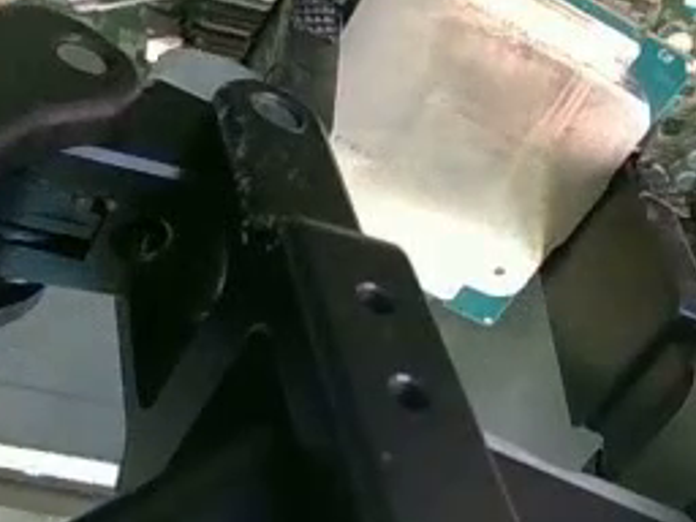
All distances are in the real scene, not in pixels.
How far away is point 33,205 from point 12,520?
6.57 inches

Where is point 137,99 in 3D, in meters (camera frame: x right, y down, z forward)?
(-0.022, -0.017, 0.111)

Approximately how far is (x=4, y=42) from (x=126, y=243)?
0.022 meters

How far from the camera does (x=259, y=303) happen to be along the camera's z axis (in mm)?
89

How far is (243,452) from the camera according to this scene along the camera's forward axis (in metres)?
0.078

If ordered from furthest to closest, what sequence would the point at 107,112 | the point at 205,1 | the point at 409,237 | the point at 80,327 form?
the point at 205,1
the point at 80,327
the point at 409,237
the point at 107,112

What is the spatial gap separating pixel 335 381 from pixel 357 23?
0.070 m

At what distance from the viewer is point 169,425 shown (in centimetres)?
9.9

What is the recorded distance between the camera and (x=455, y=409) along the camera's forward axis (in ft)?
0.260

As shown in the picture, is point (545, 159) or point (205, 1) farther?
point (205, 1)

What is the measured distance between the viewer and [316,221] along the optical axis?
0.303 ft

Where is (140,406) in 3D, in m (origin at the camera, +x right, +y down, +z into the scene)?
(-0.019, 0.013, 0.103)

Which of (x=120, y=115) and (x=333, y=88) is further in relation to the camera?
(x=333, y=88)

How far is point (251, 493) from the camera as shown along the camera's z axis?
0.075m

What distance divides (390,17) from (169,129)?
0.125ft

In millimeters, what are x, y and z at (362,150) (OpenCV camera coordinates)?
(2, -15, 146)

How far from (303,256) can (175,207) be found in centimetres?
2.4

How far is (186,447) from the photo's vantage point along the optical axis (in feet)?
0.313

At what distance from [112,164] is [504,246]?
0.228 ft

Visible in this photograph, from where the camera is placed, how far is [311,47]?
0.427ft

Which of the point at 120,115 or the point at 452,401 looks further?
the point at 120,115

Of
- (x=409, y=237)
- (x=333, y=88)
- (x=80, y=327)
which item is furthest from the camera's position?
(x=80, y=327)

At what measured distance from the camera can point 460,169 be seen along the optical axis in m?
0.146
